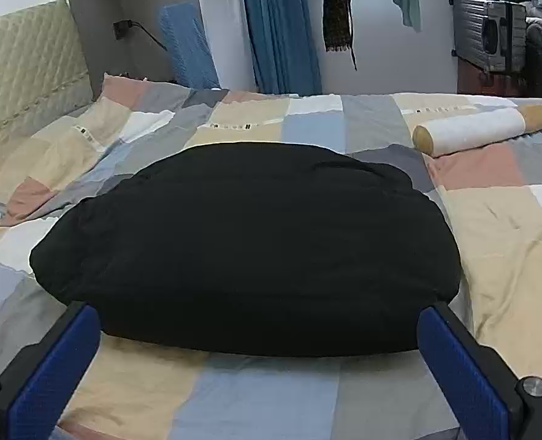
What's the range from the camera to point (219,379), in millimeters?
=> 398 mm.
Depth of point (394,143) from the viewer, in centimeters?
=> 82.4 cm.
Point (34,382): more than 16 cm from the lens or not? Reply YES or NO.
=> NO.
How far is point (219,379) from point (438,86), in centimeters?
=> 256.4 cm.
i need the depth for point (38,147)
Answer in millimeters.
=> 896 mm.
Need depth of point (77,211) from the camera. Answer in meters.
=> 0.485 m.
